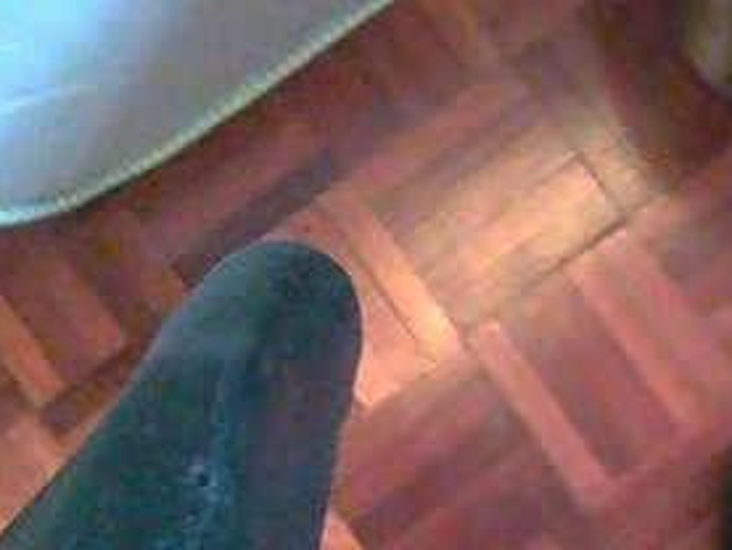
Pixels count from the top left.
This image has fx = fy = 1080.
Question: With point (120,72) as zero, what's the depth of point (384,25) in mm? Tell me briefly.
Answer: by 143 mm

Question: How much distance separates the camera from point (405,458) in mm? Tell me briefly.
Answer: Somewhere near 653 mm.

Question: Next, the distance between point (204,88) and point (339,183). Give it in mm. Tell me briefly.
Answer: Estimated: 116 mm.

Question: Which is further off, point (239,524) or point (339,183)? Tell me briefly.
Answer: Point (339,183) is more distant.

